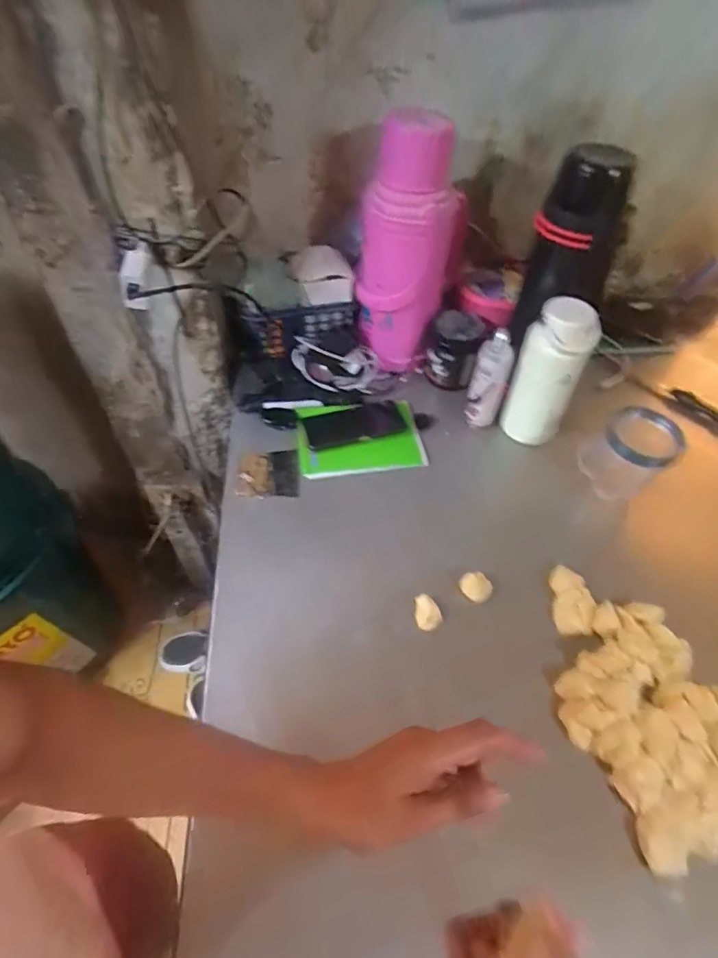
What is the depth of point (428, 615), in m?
0.66
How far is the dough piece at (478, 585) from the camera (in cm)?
68.8
